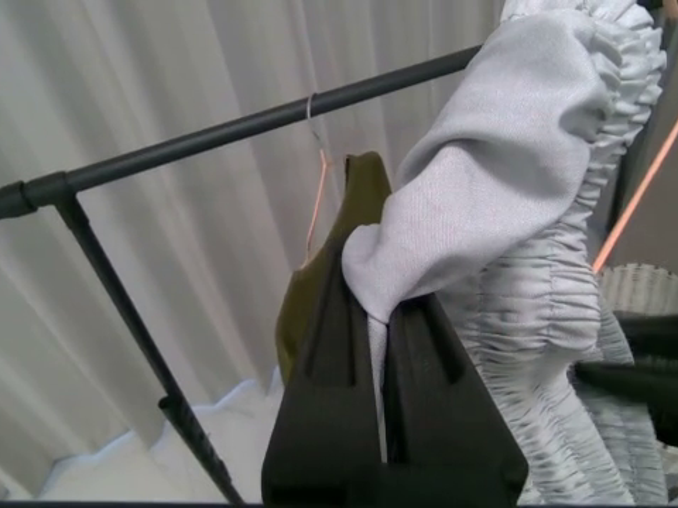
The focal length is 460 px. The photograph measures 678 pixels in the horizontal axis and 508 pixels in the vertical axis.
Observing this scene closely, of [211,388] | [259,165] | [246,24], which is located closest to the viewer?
[246,24]

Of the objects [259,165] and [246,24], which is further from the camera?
[259,165]

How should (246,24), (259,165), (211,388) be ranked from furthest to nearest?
1. (211,388)
2. (259,165)
3. (246,24)

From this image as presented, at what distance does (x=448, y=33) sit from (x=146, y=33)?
0.769 metres

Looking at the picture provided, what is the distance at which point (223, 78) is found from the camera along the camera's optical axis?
1.067 meters

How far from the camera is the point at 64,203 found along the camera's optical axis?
0.512 meters

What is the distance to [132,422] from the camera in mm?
1431

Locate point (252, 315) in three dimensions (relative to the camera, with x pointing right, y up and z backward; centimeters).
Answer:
(-27.7, -19.7, -145.7)

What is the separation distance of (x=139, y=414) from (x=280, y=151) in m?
0.951

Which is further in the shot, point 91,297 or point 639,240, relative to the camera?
point 639,240

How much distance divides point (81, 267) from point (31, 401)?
45.0cm

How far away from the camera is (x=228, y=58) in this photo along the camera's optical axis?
105.3 centimetres

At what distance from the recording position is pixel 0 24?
86.3 centimetres

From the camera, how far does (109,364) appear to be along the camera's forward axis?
135.0 centimetres

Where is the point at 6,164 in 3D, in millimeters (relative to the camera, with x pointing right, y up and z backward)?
(-742, 201, -992)

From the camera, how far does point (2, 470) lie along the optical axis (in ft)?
4.282

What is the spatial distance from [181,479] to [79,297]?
0.633 m

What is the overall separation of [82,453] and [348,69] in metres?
1.454

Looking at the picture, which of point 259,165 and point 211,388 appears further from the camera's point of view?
point 211,388

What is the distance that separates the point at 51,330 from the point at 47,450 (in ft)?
1.605

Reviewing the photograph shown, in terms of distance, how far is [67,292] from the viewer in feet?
3.991

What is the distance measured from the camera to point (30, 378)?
126.6 centimetres

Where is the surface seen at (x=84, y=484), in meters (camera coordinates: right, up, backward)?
(-0.806, -0.732, -1.410)
